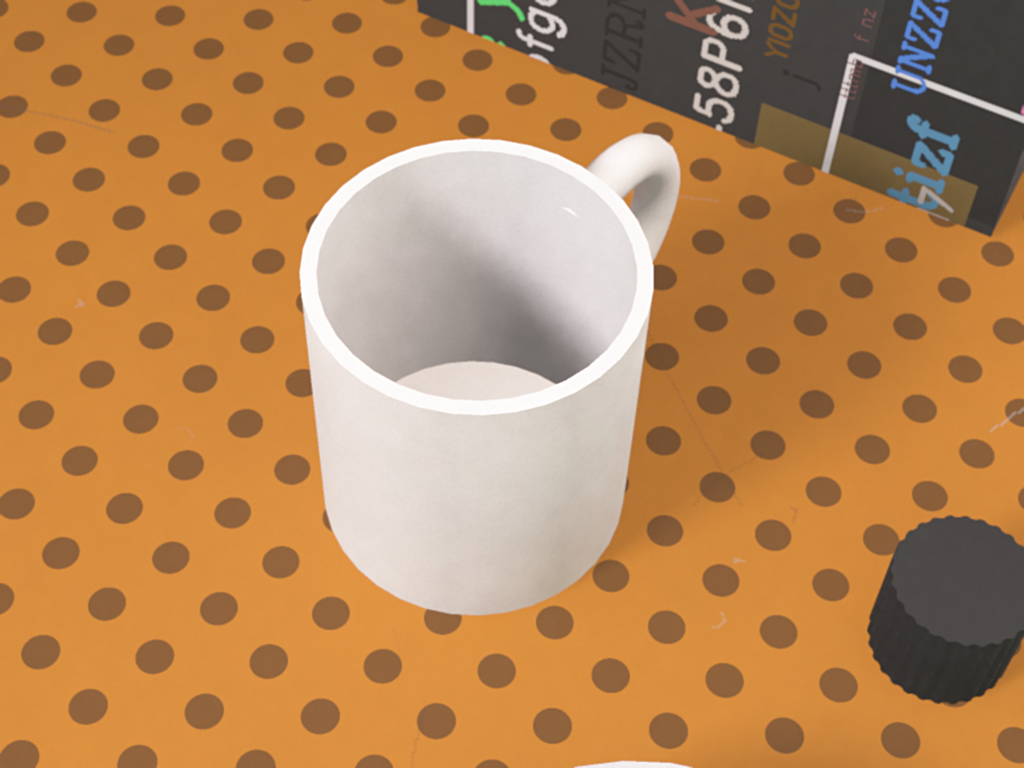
how much farther the spot at x=1005, y=348 is than the spot at x=1014, y=619 - 7.3 centimeters
the mug at x=482, y=321 z-depth - 41.7 centimeters
camera depth of the cap at x=949, y=609 - 36.9 centimeters
the spot at x=1014, y=619 to the cap at x=949, y=609 dist - 1.3 centimeters
camera-nearest of the spot at x=935, y=644 and the spot at x=848, y=62 - The spot at x=935, y=644
the spot at x=515, y=210 camera distance - 38.4 centimeters
line length the mug at x=482, y=321 to the spot at x=848, y=62 - 11.1 centimeters
